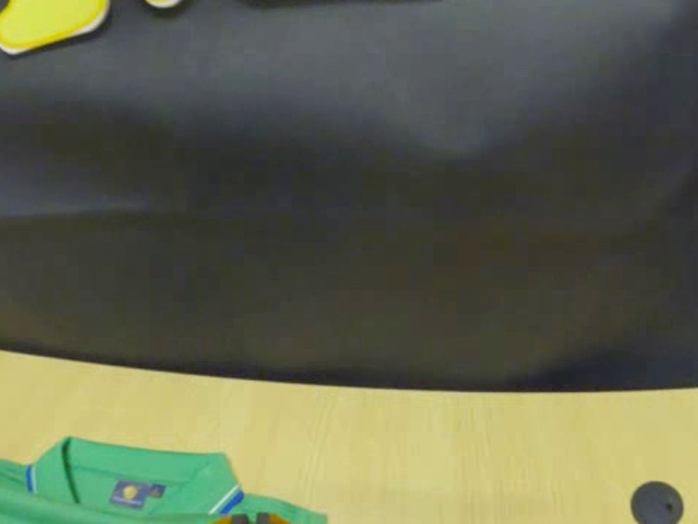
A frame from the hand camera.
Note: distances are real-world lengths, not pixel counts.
[INFO] point <252, 95> ↔ point <21, 354> distance: 17 inches
[INFO] point <229, 283> camera distance: 15 inches
[INFO] point <56, 243> range from camera: 15 inches
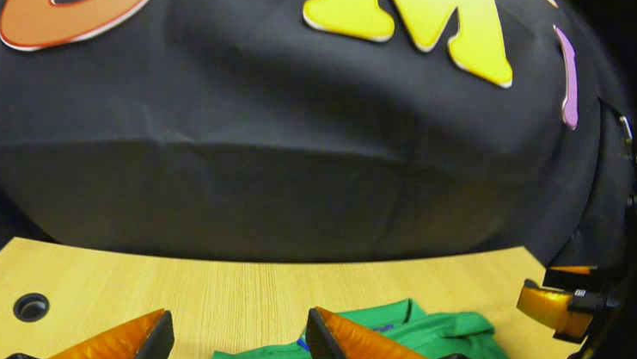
[INFO] point <186, 211> ↔ point <406, 224> distance: 12 inches
[INFO] point <259, 312> camera distance: 10 inches
[INFO] point <214, 272> range from camera: 12 inches
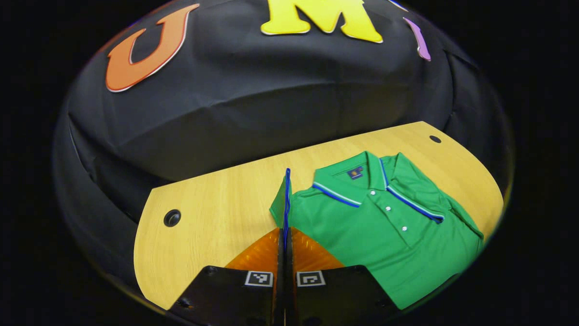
[INFO] point <343, 237> ↔ point <317, 75> distance: 14 inches
[INFO] point <325, 179> camera distance: 11 inches
[INFO] point <160, 168> range from camera: 12 inches
